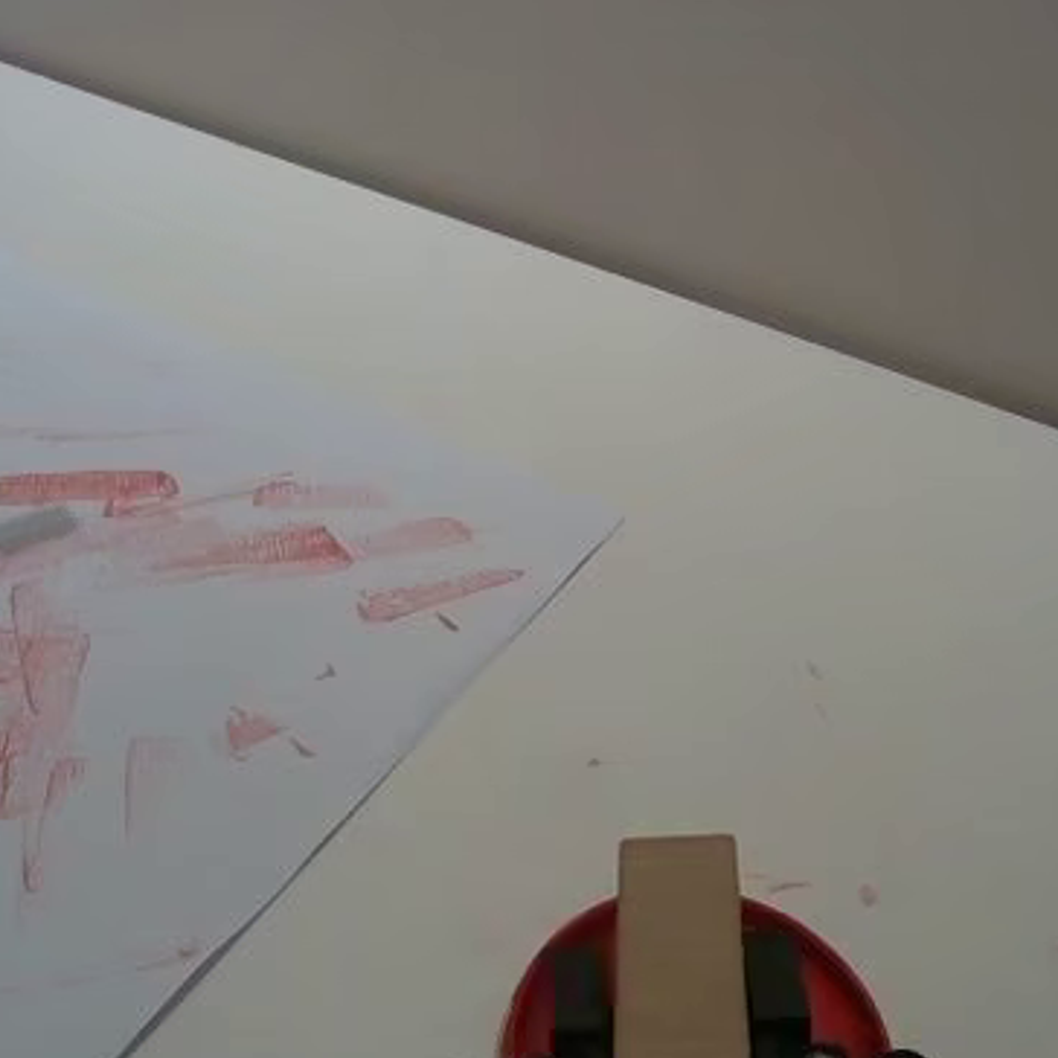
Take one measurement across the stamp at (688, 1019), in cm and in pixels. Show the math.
Physical size ≈ 1.7 cm
Edges: (614, 1022), (744, 1017)
Size in the image = √((744 - 614)² + (1022 - 1017)²) = 130 px
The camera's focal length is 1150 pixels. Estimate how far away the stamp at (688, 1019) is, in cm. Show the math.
Depth = focal length × physical size / size in the image = 1150 × 1.7 / 130 = 15.0 cm
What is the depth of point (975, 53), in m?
0.355
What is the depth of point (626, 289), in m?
0.416
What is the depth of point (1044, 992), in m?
0.223
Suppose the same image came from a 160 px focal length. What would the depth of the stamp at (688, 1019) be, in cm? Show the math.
Depth = focal length × physical size / size in the image = 160 × 1.7 / 130 = 2.1 cm
